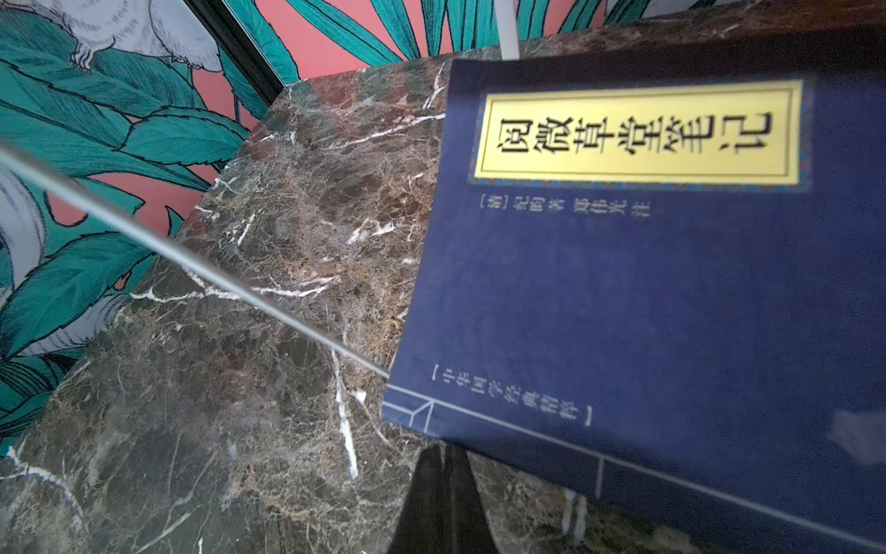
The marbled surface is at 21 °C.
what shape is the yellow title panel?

It's a long rectangle.

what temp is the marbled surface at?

21 °C

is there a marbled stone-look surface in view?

Yes, there's a dark marbled surface with white veins.

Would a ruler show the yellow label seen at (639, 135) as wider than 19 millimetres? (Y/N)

Y

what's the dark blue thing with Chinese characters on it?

It's a book with a dark blue cover.

